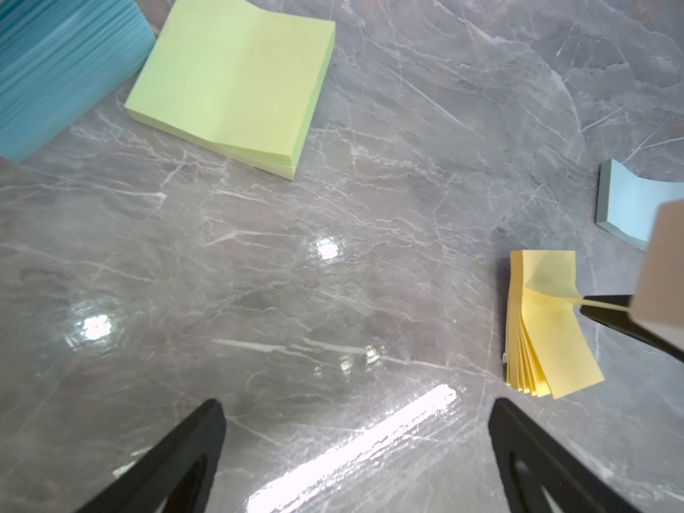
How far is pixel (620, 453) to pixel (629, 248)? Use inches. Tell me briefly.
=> distance from pixel (620, 453) to pixel (629, 248) is roughly 6 inches
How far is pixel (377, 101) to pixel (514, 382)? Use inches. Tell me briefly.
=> distance from pixel (377, 101) to pixel (514, 382) is roughly 7 inches
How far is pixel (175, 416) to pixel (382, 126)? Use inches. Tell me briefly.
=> distance from pixel (175, 416) to pixel (382, 126) is roughly 7 inches
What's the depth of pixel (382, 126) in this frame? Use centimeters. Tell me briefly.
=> The depth of pixel (382, 126) is 17 centimeters.
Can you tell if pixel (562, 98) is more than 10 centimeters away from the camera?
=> Yes.
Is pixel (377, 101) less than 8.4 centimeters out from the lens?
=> No.
